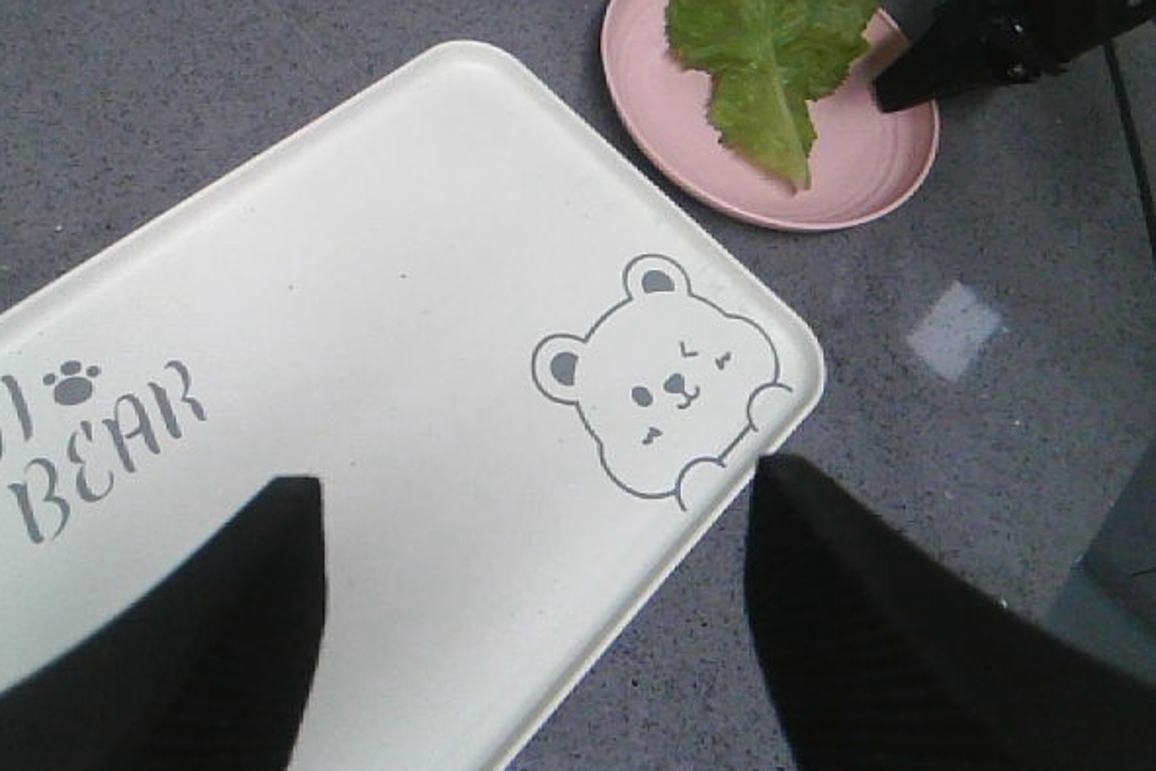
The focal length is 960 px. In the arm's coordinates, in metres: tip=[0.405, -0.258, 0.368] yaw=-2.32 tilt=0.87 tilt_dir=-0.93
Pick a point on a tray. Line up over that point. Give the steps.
Tray: at (439, 308)
Where the gripper would land: (351, 697)
Gap right in the picture ≈ 0.026 m
Gap up in the picture ≈ 0.169 m
Picture right, in the arm's axes = (cos(yaw), sin(yaw)) = (cos(-2.32), sin(-2.32)) = (-0.681, -0.732)
Picture up, in the arm's axes = (-sin(yaw), cos(yaw)) = (0.732, -0.681)
Move = gap right × picture right + gap up × picture up = 0.026 × (-0.681, -0.732) + 0.169 × (0.732, -0.681) = (0.106, -0.134) m
Target = tip + move = (0.405, -0.258) + (0.106, -0.134) = (0.511, -0.392) m
Distance to move = √(0.106² + (-0.134)²) = 0.171 m
Lined up before moving (within 0.02 m)? 0.171 ≥ 0.02, so no
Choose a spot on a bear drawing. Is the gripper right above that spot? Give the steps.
Bear drawing: at (664, 380)
Where the gripper would land: (351, 697)
Gap right in the picture ≈ 0.136 m
Gap up in the picture ≈ 0.142 m
Picture right, in the arm's axes = (cos(yaw), sin(yaw)) = (cos(-2.32), sin(-2.32)) = (-0.681, -0.732)
Picture up, in the arm's axes = (-sin(yaw), cos(yaw)) = (0.732, -0.681)
Move = gap right × picture right + gap up × picture up = 0.136 × (-0.681, -0.732) + 0.142 × (0.732, -0.681) = (0.011, -0.196) m
Target = tip + move = (0.405, -0.258) + (0.011, -0.196) = (0.416, -0.454) m
Distance to move = √(0.011² + (-0.196)²) = 0.196 m
Lined up (within 0.02 m)? 0.196 ≥ 0.02, so no
